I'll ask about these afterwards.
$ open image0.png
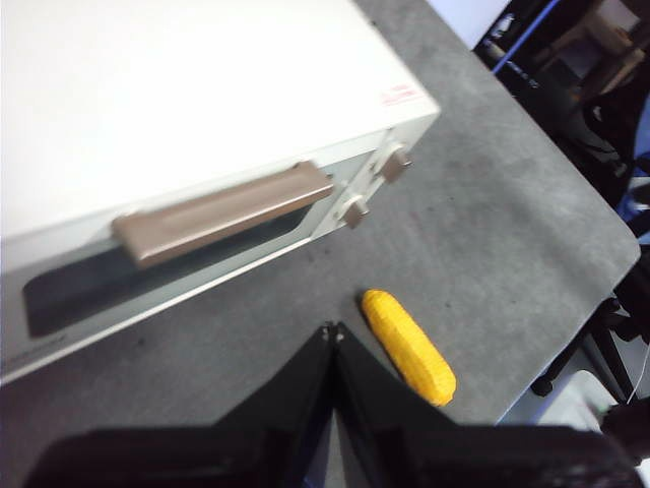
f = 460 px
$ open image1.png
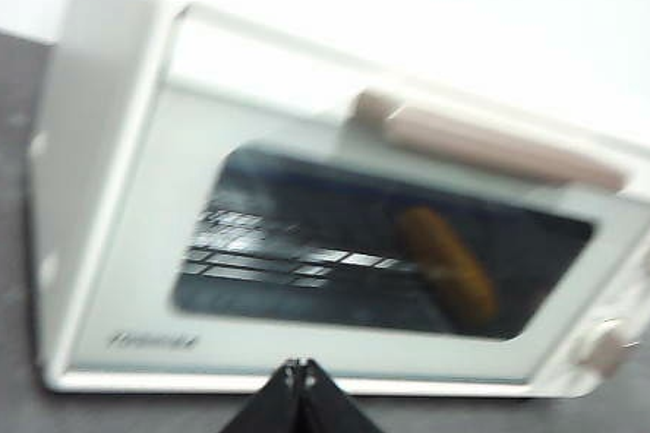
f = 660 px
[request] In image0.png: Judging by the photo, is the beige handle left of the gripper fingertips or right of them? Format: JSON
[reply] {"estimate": "left"}
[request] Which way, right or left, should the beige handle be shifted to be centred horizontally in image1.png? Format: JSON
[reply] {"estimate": "left"}
